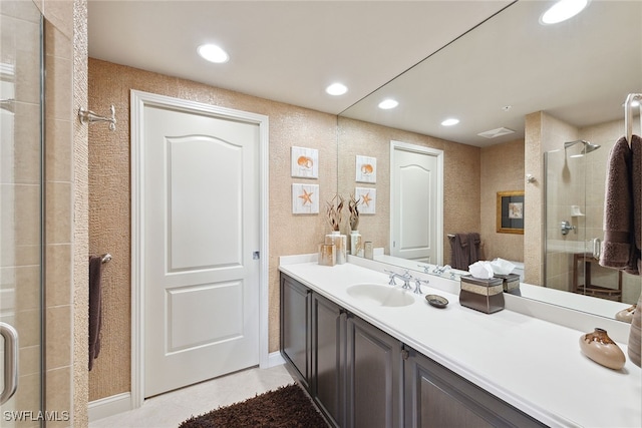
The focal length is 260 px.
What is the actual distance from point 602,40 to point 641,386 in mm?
1189

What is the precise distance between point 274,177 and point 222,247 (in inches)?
27.9

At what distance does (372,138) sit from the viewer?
222 centimetres

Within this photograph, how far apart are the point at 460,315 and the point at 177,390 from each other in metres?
2.03

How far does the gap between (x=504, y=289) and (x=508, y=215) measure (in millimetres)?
364

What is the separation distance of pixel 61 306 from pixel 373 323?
4.01ft

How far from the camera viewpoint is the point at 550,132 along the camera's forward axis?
112 cm

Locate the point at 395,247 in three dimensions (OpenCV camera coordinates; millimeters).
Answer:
(591, 262, 2023)

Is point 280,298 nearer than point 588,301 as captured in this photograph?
No

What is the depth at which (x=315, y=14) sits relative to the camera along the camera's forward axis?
49.0 inches

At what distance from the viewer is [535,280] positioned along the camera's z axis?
46.8 inches

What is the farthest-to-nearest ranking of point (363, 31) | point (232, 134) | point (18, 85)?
point (232, 134) → point (363, 31) → point (18, 85)

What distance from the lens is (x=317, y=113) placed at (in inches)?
95.3

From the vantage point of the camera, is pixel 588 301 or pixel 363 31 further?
pixel 363 31

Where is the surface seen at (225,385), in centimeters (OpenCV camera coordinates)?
(-73, 131, 195)

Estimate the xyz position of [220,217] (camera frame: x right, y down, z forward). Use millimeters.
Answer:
(-795, 24, 2018)

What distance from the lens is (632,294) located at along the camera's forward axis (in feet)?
3.04

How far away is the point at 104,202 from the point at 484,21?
7.87ft

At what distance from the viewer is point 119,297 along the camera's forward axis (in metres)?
1.68

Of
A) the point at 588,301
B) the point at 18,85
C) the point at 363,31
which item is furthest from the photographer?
the point at 363,31

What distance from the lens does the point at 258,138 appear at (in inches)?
85.0

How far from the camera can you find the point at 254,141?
2.15 m
